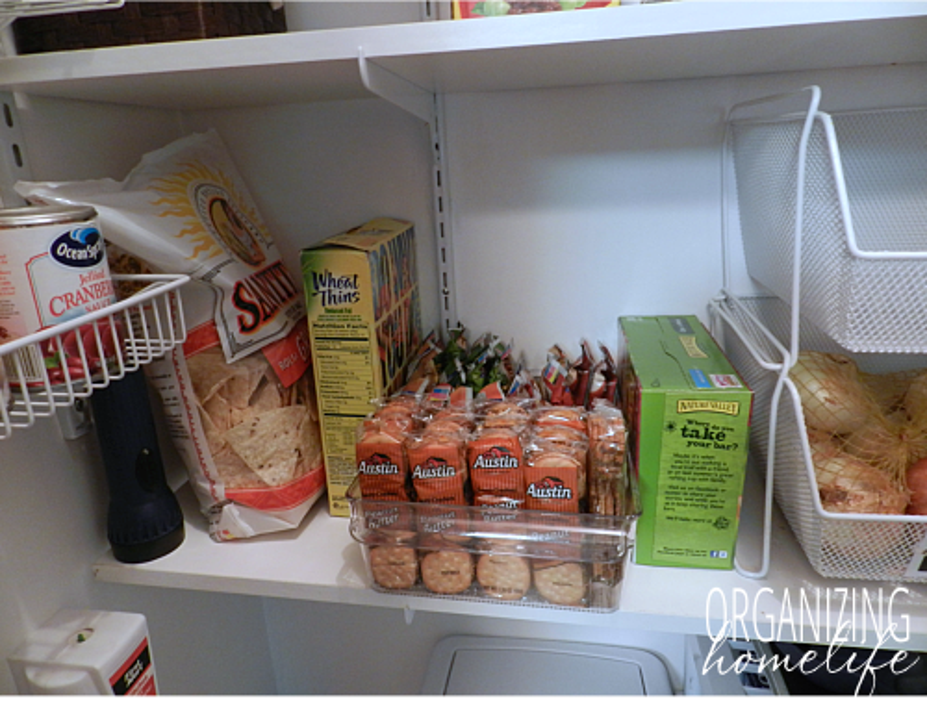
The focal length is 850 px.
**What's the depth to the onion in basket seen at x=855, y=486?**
around 61.8 cm

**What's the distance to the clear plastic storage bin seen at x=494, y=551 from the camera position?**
around 62.4 cm

